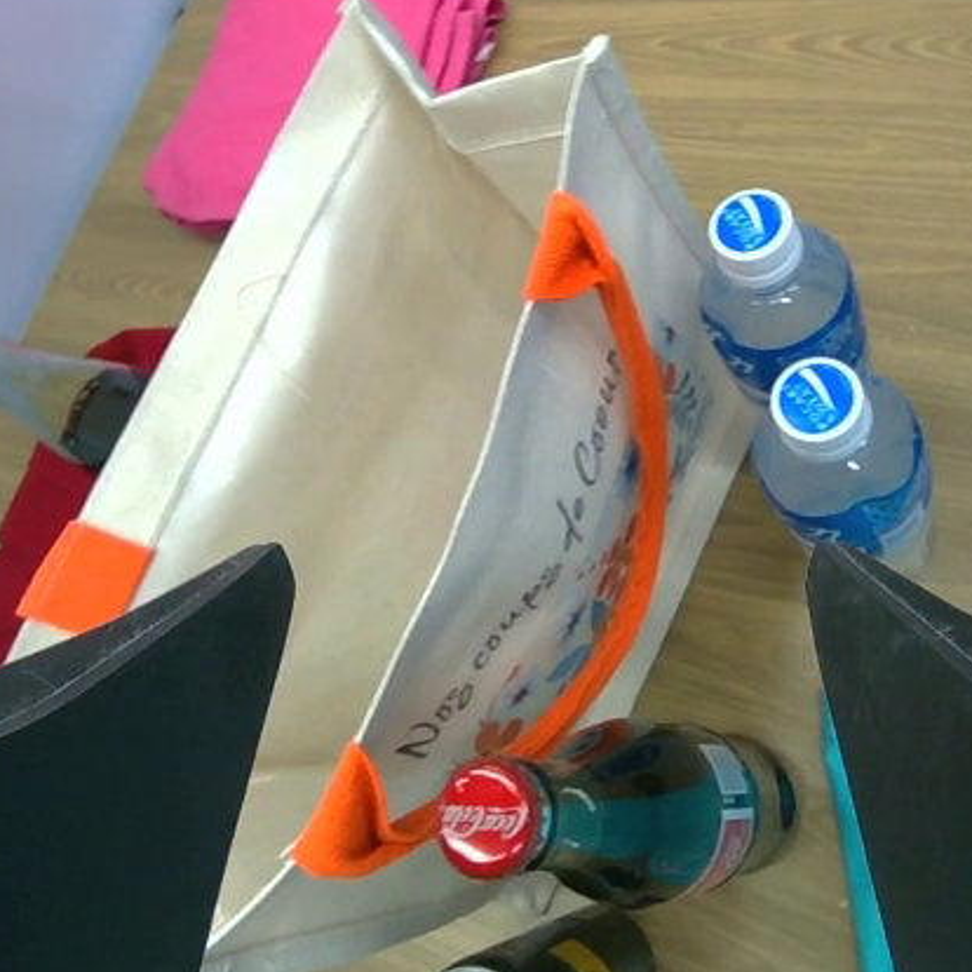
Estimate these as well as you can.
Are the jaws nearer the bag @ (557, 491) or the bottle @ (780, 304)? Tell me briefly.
Should be the bag.
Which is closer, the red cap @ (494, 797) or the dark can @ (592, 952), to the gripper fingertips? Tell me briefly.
the red cap
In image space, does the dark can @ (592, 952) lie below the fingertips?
Yes.
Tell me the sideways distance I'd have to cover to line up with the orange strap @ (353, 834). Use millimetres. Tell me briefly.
61 millimeters left, more or less.
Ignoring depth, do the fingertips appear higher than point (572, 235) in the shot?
No.
